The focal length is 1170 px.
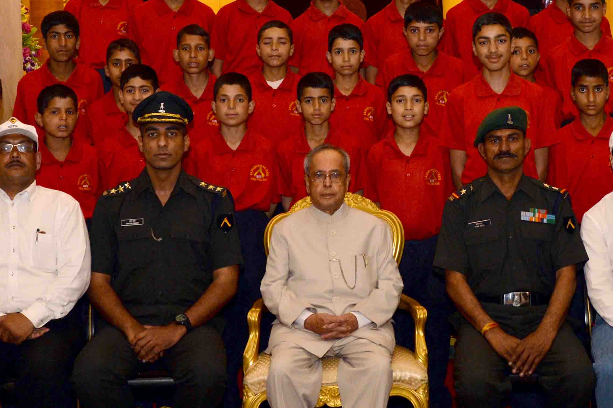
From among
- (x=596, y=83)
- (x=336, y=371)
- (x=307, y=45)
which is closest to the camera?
(x=336, y=371)

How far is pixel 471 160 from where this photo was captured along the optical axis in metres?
5.82

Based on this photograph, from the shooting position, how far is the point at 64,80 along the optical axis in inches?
251

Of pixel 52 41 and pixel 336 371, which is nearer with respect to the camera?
pixel 336 371

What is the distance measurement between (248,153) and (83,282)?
3.69ft

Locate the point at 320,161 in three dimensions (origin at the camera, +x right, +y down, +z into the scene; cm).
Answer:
(6, -18, 491)

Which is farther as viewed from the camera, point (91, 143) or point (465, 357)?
point (91, 143)

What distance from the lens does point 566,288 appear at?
4.94 m

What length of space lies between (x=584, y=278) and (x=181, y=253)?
1740 mm

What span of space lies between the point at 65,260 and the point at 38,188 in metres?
0.34

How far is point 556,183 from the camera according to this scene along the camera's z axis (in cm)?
591

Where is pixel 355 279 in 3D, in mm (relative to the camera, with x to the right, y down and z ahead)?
(209, 316, 4960)

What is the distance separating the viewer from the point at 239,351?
5469 mm

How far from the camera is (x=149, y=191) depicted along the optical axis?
16.8ft

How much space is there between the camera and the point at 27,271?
4.98 m

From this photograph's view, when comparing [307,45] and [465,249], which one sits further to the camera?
[307,45]

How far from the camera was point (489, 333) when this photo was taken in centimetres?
486

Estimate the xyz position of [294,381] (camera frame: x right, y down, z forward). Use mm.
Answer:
(-48, 694, 4627)

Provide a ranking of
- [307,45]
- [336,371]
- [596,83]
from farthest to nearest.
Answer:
[307,45], [596,83], [336,371]

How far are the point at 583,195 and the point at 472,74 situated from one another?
112cm

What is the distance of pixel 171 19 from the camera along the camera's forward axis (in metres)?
6.85

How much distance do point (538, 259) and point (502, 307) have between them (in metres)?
0.26

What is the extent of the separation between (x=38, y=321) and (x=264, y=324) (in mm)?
1110
